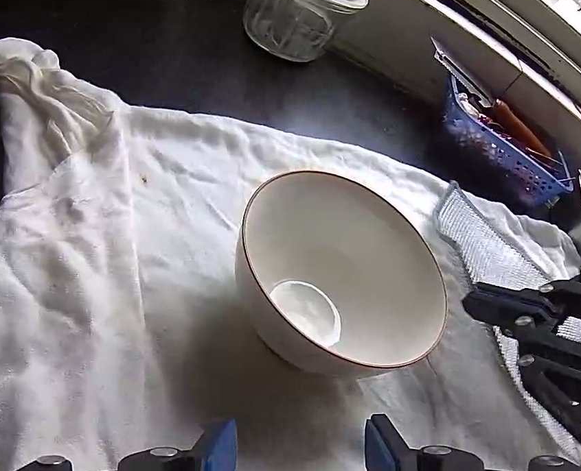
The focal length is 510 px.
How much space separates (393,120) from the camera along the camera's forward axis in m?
0.51

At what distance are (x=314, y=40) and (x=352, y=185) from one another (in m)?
0.24

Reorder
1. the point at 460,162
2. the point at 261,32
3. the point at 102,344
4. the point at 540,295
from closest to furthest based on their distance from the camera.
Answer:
the point at 102,344, the point at 540,295, the point at 261,32, the point at 460,162

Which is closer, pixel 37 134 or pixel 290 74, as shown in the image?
pixel 37 134

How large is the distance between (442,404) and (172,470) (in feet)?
0.81

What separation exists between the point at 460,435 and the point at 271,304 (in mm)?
169

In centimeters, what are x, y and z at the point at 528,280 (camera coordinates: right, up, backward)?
(21.8, -3.7, -43.5)

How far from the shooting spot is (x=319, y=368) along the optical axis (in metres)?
0.23

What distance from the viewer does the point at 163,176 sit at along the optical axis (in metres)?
0.32

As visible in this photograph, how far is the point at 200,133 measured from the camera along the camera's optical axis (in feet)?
1.14

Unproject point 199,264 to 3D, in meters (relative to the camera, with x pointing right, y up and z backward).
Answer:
(-0.051, -0.016, -0.284)

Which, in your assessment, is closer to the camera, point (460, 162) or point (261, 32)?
point (261, 32)

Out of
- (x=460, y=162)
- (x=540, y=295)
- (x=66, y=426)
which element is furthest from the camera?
(x=460, y=162)

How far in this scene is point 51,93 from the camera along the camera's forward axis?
29.7 centimetres

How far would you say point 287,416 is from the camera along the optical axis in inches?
9.84

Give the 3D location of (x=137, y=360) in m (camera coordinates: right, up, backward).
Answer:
(-0.072, -0.057, -0.228)

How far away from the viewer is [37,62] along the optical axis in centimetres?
31.1

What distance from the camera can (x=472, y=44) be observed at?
0.52m

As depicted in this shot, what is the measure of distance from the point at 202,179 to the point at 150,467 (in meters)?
0.25

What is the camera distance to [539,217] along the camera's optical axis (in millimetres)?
534

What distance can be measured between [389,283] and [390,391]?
66mm

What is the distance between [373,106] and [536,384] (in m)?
0.35

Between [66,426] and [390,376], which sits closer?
[66,426]
